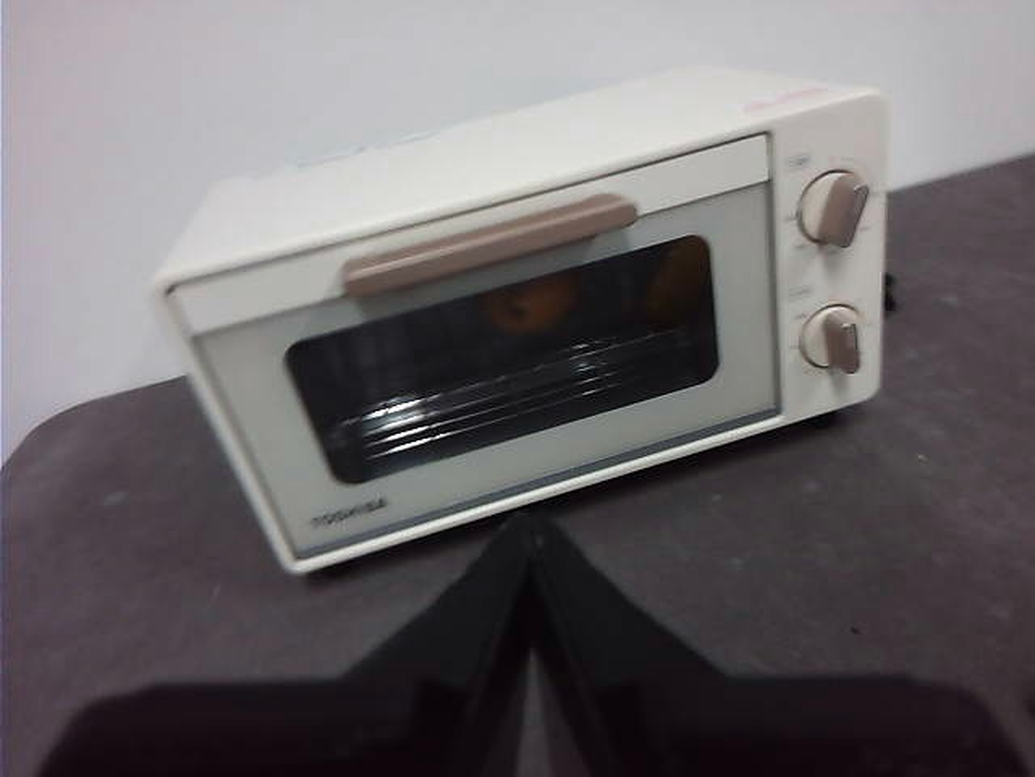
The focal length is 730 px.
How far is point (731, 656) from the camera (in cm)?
34.0
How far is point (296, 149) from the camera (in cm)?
69.5
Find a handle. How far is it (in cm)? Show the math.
Position in the image: (422, 263)
Opposite edges: (345, 282), (634, 205)
Apparent span = sqrt((634 - 345)**2 + (282 - 205)**2) = 299 px
Physical span ~ 13.3 cm
Depth = focal length * physical span / apparent span = 730 * 13.3 / 299 = 32.5 cm
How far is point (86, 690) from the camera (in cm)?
40.2
